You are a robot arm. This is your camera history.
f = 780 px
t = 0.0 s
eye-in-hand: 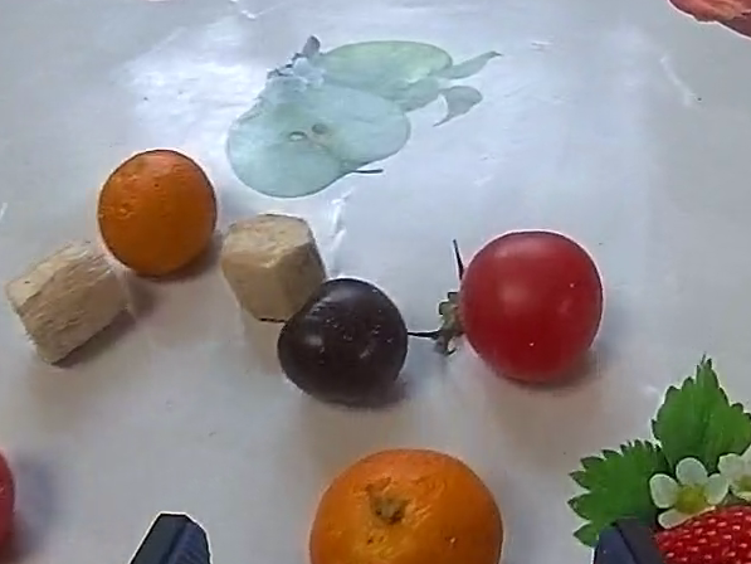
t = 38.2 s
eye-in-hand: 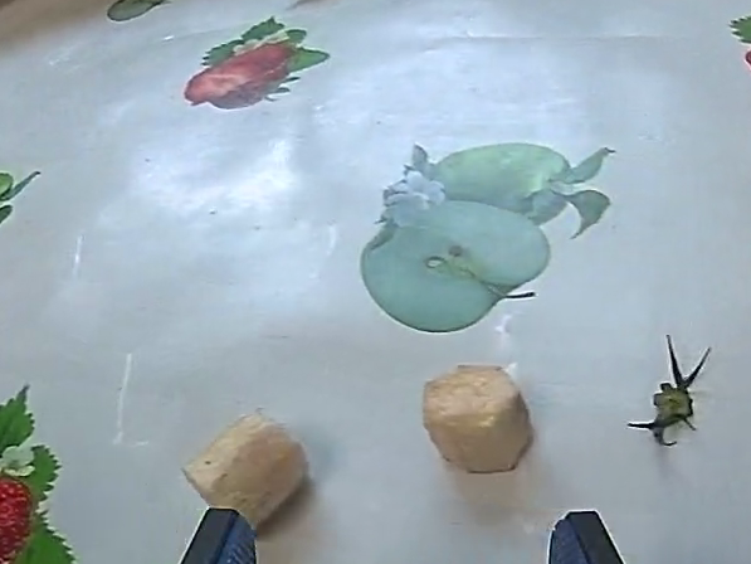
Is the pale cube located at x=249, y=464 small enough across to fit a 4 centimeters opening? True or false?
true
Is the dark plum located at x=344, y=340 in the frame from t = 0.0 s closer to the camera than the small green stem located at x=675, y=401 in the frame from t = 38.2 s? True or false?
true
